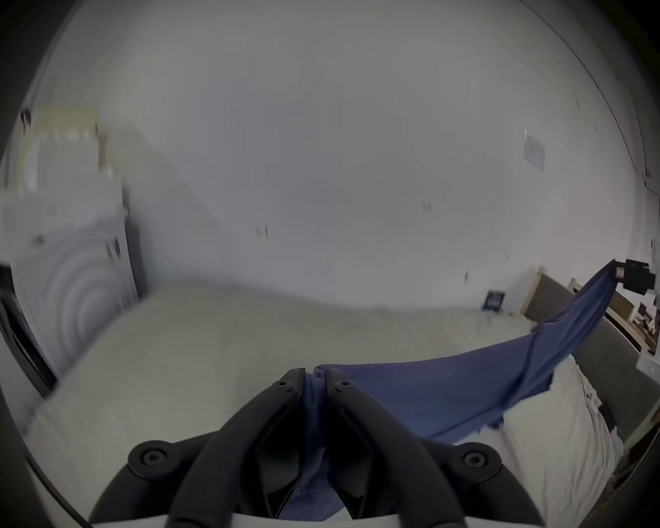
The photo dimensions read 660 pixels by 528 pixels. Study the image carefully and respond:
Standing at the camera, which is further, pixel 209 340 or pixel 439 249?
pixel 439 249

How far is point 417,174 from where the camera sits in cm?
80.0

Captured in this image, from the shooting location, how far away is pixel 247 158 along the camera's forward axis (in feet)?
2.371

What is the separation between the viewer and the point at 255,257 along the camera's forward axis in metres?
0.866

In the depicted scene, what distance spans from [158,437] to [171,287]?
2.016ft

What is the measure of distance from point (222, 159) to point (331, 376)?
870 mm

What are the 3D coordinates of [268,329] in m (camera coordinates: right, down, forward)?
(-0.185, 0.197, 0.618)

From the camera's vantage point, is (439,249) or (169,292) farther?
(439,249)

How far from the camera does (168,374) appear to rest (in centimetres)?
36.8

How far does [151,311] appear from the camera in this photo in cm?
54.3

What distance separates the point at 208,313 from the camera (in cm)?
61.8

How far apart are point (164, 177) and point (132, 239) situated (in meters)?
0.359

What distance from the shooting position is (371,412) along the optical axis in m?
0.067

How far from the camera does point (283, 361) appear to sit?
0.511 metres

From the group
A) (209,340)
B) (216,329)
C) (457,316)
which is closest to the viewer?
(209,340)

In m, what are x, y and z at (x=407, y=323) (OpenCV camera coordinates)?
(0.294, 0.223, 0.773)

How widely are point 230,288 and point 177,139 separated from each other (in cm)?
66.6

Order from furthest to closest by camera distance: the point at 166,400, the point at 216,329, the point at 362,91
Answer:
the point at 362,91, the point at 216,329, the point at 166,400

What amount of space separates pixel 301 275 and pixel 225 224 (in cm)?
38.1

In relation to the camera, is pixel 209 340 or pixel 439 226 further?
pixel 439 226

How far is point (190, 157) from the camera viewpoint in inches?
26.99

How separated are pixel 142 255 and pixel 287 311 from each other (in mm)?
796

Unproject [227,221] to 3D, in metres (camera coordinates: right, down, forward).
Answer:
(-0.407, -0.175, 0.800)
